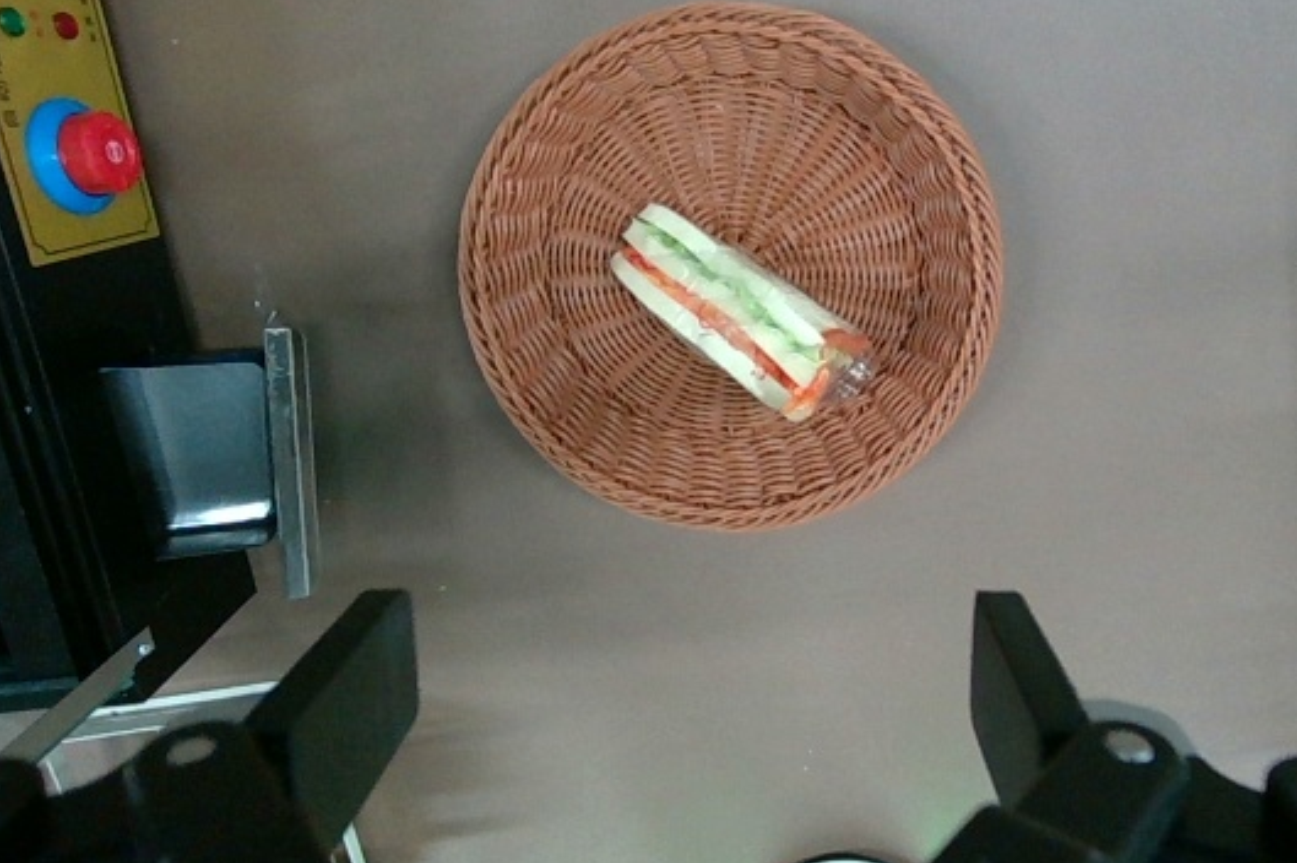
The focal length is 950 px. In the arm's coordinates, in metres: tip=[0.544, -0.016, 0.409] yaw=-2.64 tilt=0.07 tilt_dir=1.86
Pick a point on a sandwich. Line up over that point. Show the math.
Sandwich: at (739, 310)
Going straight down, the gripper lands at: (756, 233)
Error right in the picture ~ -0.008 m
Error up in the picture ~ -0.027 m
Picture right, in the arm's axes = (cos(yaw), sin(yaw)) = (cos(-2.64), sin(-2.64)) = (-0.877, -0.481)
Picture up, in the arm's axes = (-sin(yaw), cos(yaw)) = (0.481, -0.877)
Move = error right * picture right + error up * picture up = -0.008 * (-0.877, -0.481) + (-0.027) * (0.481, -0.877) = (-0.006, 0.028) m
Target = tip + move = (0.544, -0.016) + (-0.006, 0.028) = (0.538, 0.012) m
Length of the move = sqrt((-0.006)**2 + 0.028**2) = 0.029 m
Lined up already (within 0.02 m)? 0.029 >= 0.02, so no
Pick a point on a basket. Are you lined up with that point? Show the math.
Basket: at (567, 116)
Going straight down, the gripper lands at: (756, 233)
Error right in the picture ~ -0.100 m
Error up in the picture ~ 0.069 m
Picture right, in the arm's axes = (cos(yaw), sin(yaw)) = (cos(-2.64), sin(-2.64)) = (-0.877, -0.481)
Picture up, in the arm's axes = (-sin(yaw), cos(yaw)) = (0.481, -0.877)
Move = error right * picture right + error up * picture up = -0.100 * (-0.877, -0.481) + 0.069 * (0.481, -0.877) = (0.121, -0.012) m
Target = tip + move = (0.544, -0.016) + (0.121, -0.012) = (0.665, -0.028) m
Length of the move = sqrt(0.121**2 + (-0.012)**2) = 0.122 m
Lined up (within 0.02 m)? 0.122 >= 0.02, so no
